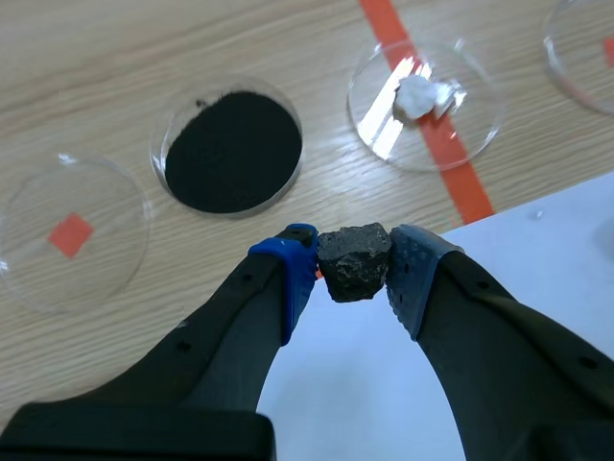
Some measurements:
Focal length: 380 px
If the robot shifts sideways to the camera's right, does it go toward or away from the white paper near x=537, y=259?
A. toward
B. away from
A
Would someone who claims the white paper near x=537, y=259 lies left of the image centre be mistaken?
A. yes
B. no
A
